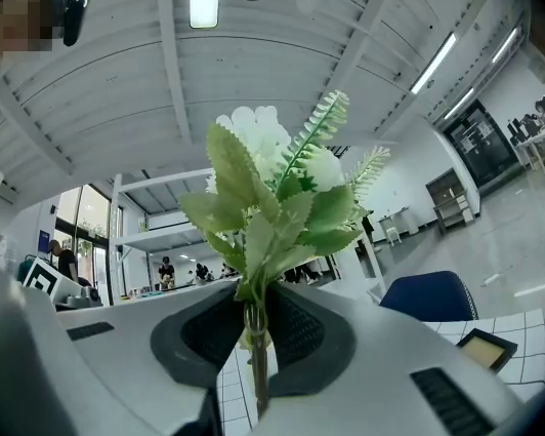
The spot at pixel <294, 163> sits 10.5 cm from the camera.
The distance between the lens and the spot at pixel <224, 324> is 7.7 cm.
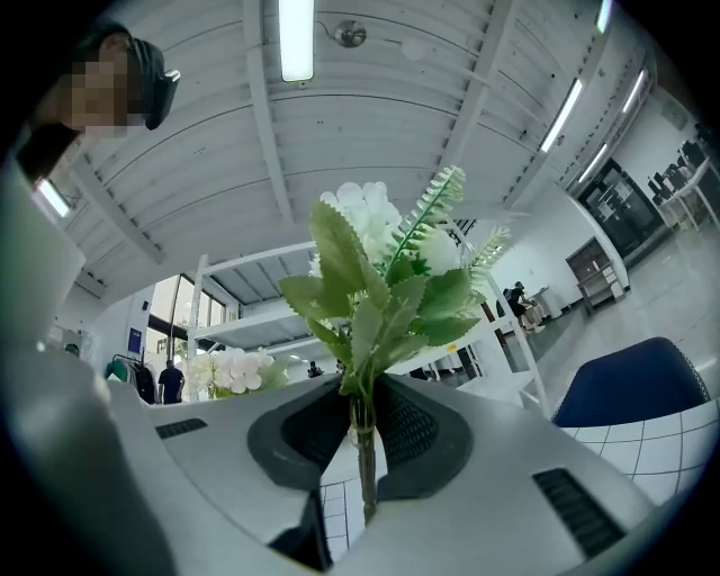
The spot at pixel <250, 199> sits 153.8 cm from the camera.
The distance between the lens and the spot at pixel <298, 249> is 102.8 cm.
